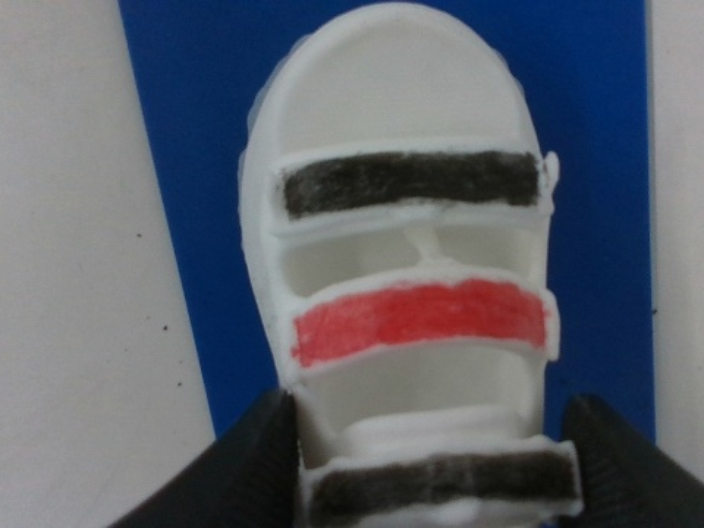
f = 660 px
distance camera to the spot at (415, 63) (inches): 3.9
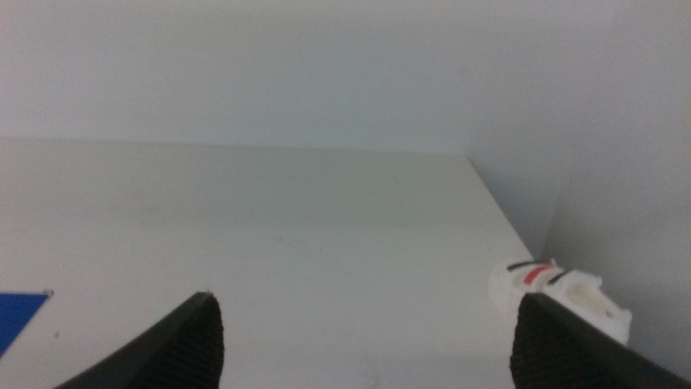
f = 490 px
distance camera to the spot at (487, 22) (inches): 23.5
